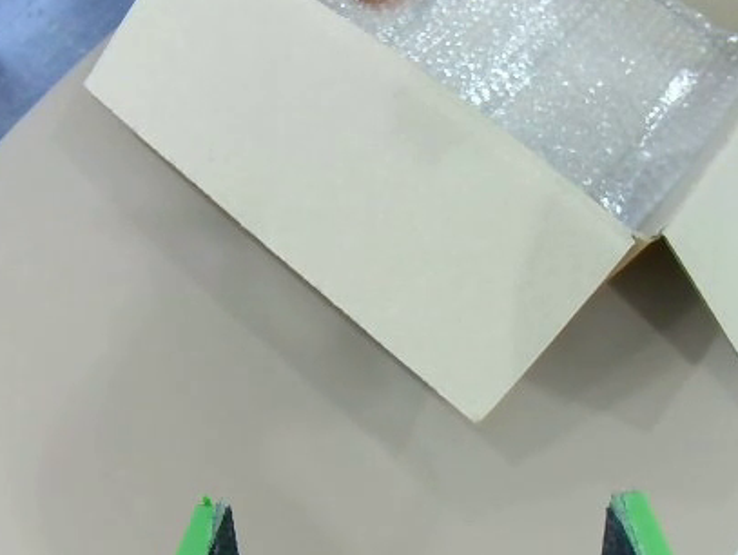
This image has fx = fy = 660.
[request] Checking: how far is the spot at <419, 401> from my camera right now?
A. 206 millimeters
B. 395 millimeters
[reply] B. 395 millimeters
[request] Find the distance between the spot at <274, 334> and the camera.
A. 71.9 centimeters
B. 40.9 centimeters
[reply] B. 40.9 centimeters
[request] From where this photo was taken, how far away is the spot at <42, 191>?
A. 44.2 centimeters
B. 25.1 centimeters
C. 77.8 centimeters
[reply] A. 44.2 centimeters
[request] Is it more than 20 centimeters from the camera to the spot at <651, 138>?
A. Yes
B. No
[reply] A. Yes
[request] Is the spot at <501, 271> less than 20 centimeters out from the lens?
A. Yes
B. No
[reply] B. No
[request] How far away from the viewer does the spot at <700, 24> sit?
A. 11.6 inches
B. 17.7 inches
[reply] B. 17.7 inches
